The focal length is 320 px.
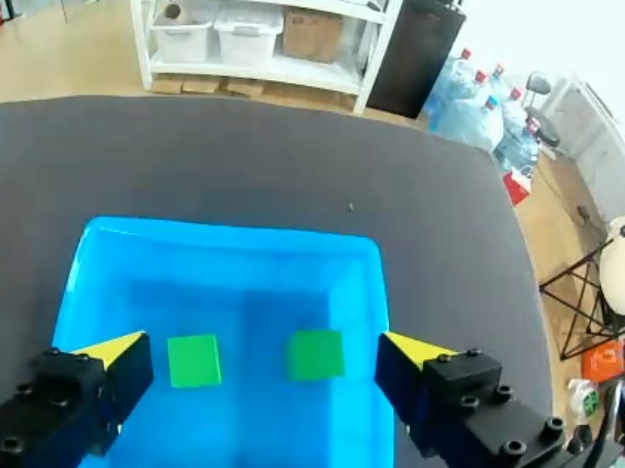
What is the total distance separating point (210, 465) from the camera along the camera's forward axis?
6.02 inches

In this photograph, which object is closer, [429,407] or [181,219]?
[429,407]

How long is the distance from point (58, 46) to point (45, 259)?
249.2cm

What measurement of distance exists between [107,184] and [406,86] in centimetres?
148.8

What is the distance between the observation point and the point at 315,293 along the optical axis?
0.22m

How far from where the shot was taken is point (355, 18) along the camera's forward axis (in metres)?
1.29

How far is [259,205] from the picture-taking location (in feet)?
0.85

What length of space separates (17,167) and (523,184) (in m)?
1.49

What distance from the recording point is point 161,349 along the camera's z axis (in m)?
0.18

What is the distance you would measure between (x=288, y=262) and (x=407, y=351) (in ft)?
0.32

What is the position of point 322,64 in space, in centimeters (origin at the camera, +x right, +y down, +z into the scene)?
(6.9, -82.9, 138.6)

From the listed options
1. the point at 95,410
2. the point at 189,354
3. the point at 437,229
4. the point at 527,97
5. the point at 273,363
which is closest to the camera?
the point at 95,410

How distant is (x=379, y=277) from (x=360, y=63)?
159.4 cm

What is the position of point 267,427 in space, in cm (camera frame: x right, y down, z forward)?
(-2.5, 12.5, 17.4)

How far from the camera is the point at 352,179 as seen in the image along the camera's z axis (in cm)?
29.7

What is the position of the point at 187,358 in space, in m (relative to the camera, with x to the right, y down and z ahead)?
(-0.068, 0.070, 0.156)

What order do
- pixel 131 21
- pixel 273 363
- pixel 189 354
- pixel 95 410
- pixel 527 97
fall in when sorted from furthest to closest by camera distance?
1. pixel 131 21
2. pixel 527 97
3. pixel 273 363
4. pixel 189 354
5. pixel 95 410

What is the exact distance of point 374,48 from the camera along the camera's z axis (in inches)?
47.42

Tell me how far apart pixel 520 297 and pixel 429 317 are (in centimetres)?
12.5

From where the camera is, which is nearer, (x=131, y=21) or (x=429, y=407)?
(x=429, y=407)

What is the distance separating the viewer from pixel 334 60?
1.38 meters

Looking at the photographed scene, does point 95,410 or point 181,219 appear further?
point 181,219

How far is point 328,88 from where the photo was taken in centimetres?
136.0
